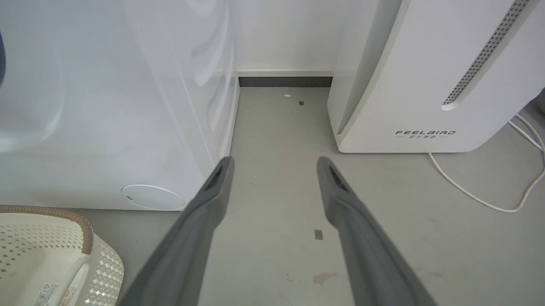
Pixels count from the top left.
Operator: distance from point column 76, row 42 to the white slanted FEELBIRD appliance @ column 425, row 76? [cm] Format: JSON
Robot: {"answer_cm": 49.3}
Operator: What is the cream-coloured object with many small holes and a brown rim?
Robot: It is a basket.
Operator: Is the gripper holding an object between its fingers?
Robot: No, it is not.
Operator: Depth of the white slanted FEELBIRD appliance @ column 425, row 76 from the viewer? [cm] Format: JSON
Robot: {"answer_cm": 37.3}
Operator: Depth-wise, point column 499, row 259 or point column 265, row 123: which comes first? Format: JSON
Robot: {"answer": "point column 499, row 259"}
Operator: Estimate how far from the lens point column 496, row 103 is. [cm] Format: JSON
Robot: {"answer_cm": 42.1}
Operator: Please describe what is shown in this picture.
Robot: Two gripper fingers extend over a grey floor between two white appliances, with a perforated basket at the lower left and a white cable on the right.
